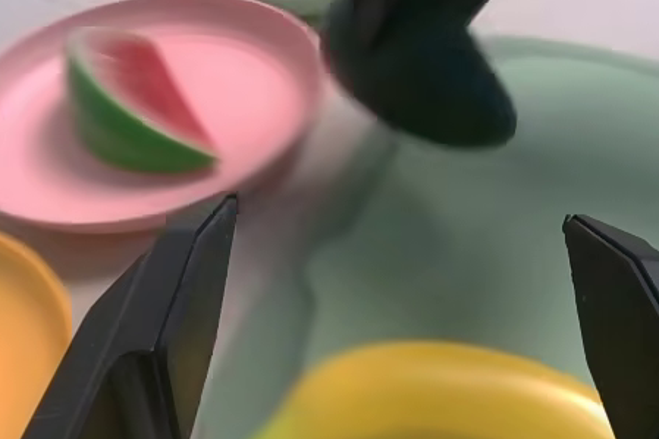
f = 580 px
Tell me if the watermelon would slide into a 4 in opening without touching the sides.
Yes
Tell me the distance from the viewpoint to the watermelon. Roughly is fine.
11 in
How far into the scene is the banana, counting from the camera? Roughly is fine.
7 in
